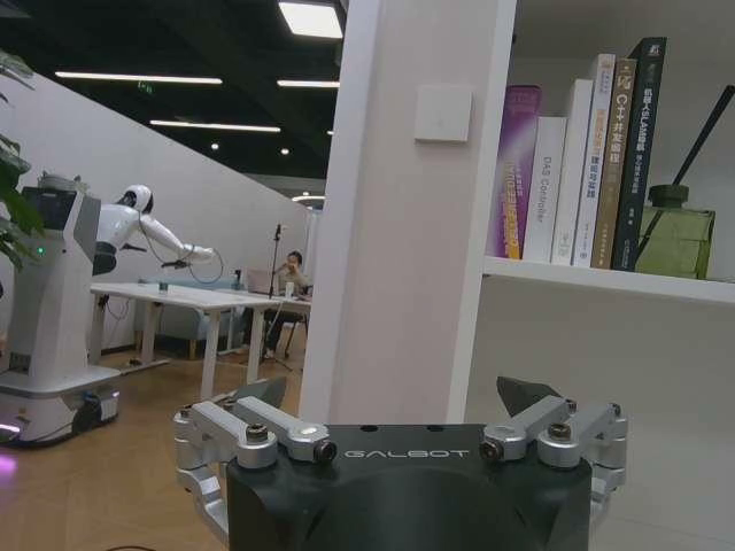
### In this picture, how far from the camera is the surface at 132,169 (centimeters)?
417.5 cm

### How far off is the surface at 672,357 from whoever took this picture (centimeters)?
64.1 cm

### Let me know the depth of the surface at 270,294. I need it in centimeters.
420.7 cm

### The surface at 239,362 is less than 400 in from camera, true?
Yes

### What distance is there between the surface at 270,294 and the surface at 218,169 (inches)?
80.9 in

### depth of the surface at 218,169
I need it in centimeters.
537.1 cm

